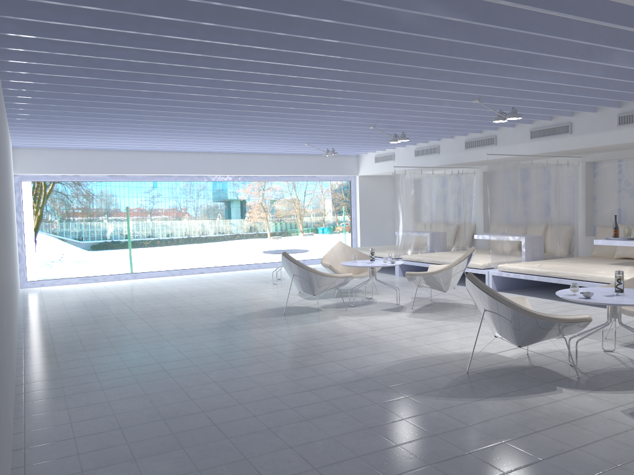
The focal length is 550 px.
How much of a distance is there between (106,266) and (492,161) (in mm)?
8190

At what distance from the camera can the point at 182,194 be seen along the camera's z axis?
41.3 ft

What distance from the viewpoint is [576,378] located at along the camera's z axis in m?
3.94

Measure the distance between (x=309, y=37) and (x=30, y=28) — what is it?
184 cm

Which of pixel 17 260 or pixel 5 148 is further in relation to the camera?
pixel 17 260

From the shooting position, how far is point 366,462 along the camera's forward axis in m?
2.73

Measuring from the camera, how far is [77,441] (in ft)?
10.1

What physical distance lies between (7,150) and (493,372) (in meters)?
5.21

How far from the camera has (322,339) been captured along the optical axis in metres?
5.30

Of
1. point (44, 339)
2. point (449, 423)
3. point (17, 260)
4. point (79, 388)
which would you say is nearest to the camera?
point (449, 423)

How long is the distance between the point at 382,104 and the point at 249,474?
4.96 meters

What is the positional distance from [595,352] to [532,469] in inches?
93.6

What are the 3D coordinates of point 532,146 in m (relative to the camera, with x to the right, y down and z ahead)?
(3.28, -1.39, 8.36)

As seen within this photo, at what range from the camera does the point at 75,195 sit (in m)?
11.5

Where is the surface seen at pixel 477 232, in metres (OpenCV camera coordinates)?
(3.17, -0.09, 10.83)

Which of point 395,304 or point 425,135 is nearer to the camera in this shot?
point 395,304

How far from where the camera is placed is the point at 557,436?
2.97 m

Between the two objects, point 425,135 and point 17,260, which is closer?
point 17,260

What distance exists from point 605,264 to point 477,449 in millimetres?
5592

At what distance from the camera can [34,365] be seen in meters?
4.66

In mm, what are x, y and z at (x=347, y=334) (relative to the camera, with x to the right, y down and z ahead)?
(299, 972, 5472)

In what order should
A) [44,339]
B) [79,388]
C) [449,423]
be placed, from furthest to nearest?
1. [44,339]
2. [79,388]
3. [449,423]

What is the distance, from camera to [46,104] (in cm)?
586
